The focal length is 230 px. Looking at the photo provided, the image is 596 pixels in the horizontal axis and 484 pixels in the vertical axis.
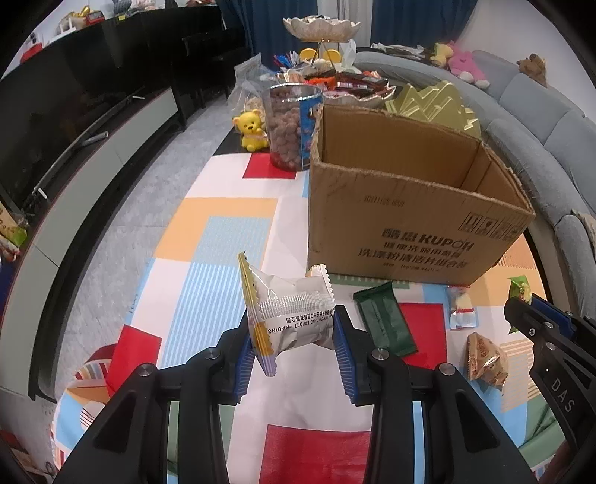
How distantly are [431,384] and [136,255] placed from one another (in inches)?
42.34

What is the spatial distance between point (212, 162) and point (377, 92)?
0.40 m

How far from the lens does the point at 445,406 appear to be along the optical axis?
0.05 metres

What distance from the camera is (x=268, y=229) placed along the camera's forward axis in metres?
0.33

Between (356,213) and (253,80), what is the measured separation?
0.48m

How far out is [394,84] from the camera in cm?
133.4

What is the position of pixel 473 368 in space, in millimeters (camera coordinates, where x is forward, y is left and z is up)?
(178, -204, -132)

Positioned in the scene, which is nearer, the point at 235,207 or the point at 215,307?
the point at 215,307

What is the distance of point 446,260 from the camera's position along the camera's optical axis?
0.21 m

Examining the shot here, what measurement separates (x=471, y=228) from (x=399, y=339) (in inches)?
5.58

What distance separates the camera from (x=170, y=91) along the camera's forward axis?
1108 mm

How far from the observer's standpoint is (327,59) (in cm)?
65.7

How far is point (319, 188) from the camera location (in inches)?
6.69

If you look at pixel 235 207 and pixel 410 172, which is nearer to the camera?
pixel 410 172

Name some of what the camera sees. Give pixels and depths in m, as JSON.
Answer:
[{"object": "white-and-yellow crimped foil snack pouch", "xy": [287, 317], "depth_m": 0.090}]

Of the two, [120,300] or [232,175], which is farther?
[120,300]

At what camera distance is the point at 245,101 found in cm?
42.0

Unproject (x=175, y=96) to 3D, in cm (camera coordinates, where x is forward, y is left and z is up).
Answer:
(118.9, 85.7, 111.9)
